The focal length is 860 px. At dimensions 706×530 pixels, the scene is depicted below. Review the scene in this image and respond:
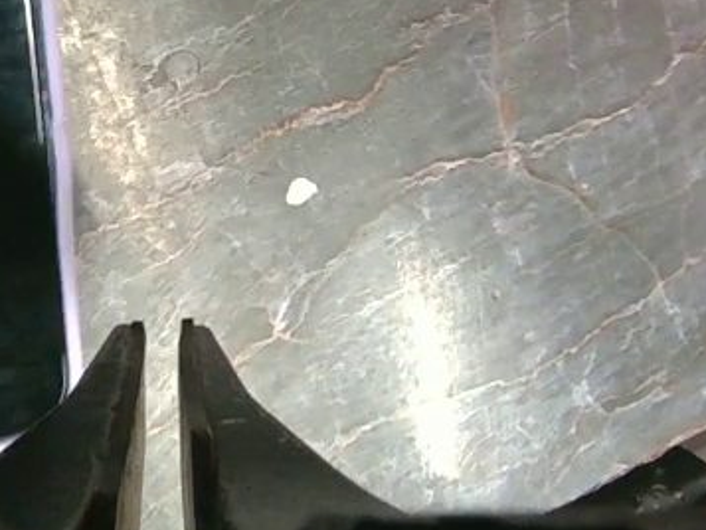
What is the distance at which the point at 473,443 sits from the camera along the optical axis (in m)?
0.263

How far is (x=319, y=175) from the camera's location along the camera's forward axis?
0.621ft

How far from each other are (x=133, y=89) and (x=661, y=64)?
5.37 inches

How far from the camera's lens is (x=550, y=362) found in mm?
263

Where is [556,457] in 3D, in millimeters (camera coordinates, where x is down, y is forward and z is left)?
(60, 288, -62)

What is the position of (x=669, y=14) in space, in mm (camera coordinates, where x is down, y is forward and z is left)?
(-60, 221, -74)

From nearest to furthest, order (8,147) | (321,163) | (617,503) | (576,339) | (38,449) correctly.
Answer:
(38,449) < (8,147) < (321,163) < (576,339) < (617,503)

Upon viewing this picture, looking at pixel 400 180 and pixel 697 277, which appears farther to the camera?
pixel 697 277

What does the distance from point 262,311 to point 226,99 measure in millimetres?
53

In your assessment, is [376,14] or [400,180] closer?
[376,14]

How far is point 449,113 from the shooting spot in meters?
0.200

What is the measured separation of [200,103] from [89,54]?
2.5cm

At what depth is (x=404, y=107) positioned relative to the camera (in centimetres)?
19.3

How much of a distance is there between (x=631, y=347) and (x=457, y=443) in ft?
0.204

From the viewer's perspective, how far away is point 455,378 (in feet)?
0.803

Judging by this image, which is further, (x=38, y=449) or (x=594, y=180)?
(x=594, y=180)

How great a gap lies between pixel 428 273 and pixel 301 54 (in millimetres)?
71

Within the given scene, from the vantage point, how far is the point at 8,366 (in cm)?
16.4

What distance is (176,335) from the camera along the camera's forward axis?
0.189 meters

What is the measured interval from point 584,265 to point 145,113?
138 mm

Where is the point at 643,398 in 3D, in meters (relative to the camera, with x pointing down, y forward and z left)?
(0.042, 0.296, -0.089)

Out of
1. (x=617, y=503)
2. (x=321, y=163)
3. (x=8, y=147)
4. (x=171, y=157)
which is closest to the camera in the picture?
(x=8, y=147)

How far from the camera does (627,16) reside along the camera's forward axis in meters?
0.215
